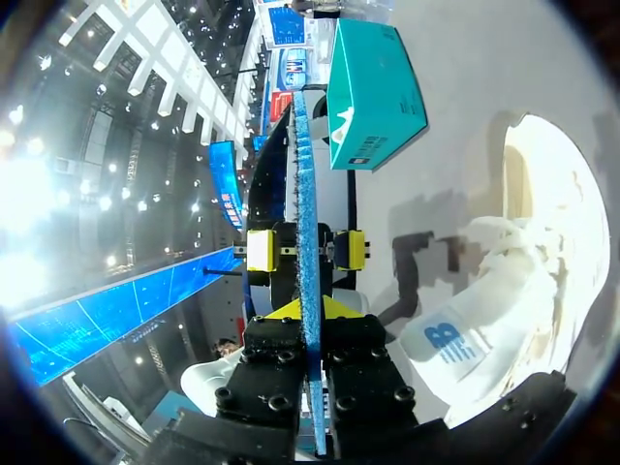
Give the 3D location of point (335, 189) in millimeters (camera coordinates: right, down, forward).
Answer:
(262, -419, 2522)

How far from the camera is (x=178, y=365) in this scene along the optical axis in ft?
14.653

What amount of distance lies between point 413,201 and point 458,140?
7.02 inches

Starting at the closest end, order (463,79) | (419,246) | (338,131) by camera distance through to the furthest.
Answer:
1. (463,79)
2. (419,246)
3. (338,131)

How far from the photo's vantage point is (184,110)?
5064mm

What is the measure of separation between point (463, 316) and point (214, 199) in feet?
25.895

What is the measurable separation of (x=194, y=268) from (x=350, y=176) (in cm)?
599.8

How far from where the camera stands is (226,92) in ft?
21.493

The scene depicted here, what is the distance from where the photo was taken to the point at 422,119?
0.293 meters

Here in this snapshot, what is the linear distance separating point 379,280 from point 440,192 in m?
0.392

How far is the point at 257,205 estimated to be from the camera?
2623 mm

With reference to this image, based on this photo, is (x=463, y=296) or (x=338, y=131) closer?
(x=463, y=296)

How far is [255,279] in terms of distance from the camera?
8.583 feet

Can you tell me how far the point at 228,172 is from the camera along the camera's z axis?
6.349 meters

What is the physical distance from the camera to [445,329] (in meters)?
0.070

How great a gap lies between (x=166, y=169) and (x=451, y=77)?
262.31 inches

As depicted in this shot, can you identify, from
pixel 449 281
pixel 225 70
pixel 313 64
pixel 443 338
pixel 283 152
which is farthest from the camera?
pixel 225 70

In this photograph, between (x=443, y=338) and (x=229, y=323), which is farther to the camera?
(x=229, y=323)

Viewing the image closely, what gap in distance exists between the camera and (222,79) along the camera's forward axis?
20.450 feet

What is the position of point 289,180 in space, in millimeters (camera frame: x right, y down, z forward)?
(-328, -549, 2606)

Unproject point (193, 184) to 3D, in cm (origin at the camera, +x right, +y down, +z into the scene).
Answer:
(-407.9, -129.9, 597.8)

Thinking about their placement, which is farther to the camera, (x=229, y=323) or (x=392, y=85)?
(x=229, y=323)

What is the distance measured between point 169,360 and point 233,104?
9541 millimetres
